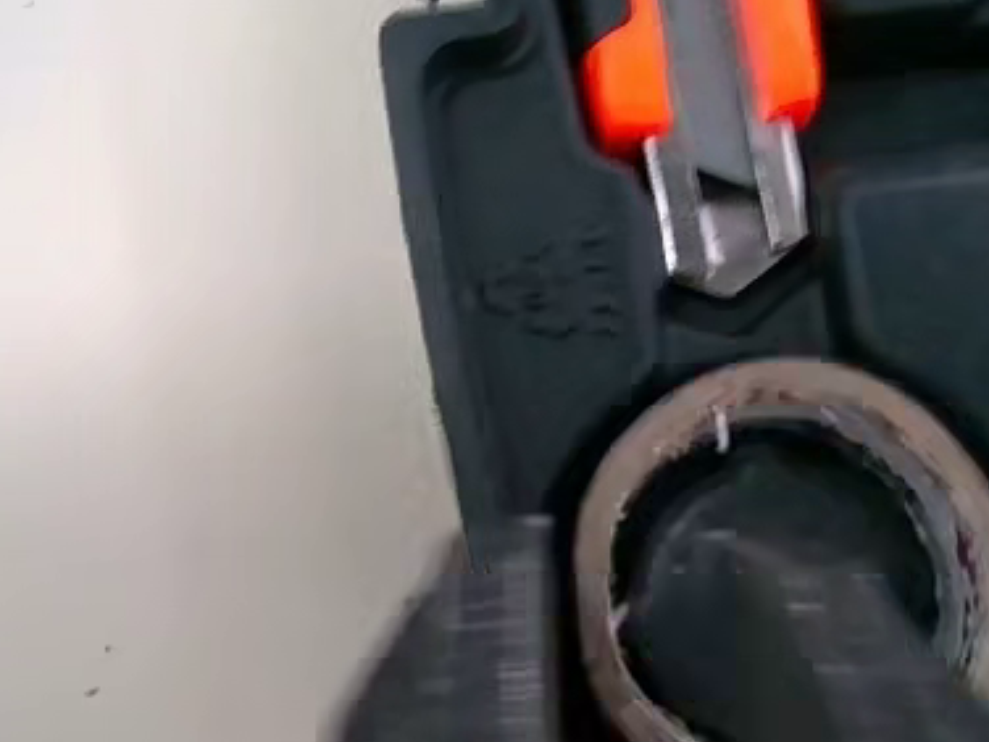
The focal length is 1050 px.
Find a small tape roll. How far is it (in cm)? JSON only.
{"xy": [835, 401], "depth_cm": 11.9}
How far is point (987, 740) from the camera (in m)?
0.080
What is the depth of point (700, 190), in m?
0.125
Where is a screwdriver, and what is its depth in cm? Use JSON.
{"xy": [687, 3], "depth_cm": 12.5}
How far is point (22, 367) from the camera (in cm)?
14.5
